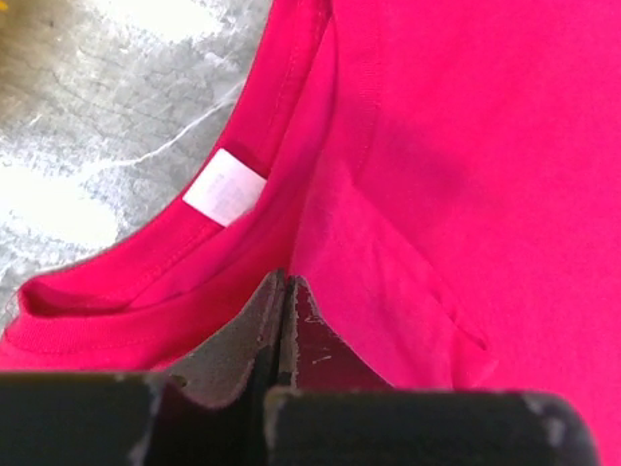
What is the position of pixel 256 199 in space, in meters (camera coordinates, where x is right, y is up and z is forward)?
(-0.021, 0.013, 0.210)

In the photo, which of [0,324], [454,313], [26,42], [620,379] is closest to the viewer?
[26,42]

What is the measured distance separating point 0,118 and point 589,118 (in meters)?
0.252

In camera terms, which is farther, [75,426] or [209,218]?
[209,218]

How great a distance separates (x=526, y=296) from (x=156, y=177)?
0.612 ft

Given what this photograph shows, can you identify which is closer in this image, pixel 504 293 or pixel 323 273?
pixel 323 273

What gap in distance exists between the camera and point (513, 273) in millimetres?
259

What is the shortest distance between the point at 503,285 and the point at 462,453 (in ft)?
0.800

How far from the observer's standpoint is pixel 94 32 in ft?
0.629

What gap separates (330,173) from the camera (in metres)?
0.220

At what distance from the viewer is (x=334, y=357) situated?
88 mm

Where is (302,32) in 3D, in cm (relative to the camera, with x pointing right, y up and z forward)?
(-0.3, 7.8, 20.4)

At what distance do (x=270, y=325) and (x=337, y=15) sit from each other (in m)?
0.142

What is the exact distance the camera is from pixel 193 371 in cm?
8.0

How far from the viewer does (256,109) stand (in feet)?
0.678

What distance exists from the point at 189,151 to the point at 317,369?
0.149 metres

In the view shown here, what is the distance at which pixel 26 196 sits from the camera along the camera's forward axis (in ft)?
0.669

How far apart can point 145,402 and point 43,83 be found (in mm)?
194

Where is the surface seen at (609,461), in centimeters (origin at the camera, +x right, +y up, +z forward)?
(17.7, -13.5, 31.0)

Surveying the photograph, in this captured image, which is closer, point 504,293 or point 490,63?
point 490,63

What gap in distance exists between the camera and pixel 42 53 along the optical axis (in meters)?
0.190

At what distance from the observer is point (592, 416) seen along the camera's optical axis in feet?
0.968

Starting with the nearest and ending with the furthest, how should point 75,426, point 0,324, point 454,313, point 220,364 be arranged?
1. point 75,426
2. point 220,364
3. point 0,324
4. point 454,313
